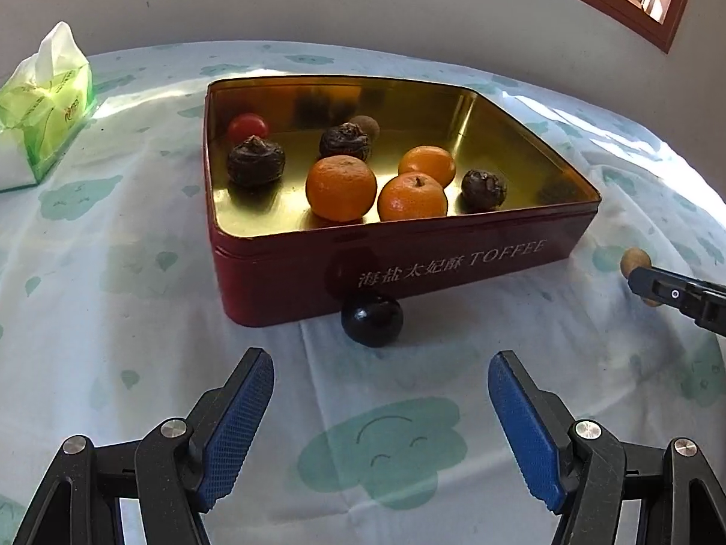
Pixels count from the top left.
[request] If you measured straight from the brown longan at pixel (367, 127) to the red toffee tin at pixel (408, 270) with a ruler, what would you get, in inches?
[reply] about 6.0 inches
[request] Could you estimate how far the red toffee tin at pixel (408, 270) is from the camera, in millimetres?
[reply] about 169 millimetres
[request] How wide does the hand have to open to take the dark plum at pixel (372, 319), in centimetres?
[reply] about 2.7 centimetres
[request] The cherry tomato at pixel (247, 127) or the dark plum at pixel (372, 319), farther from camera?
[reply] the cherry tomato
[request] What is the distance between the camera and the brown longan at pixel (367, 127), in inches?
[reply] about 10.8 inches
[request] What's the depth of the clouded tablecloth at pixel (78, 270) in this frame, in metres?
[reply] about 0.148 metres
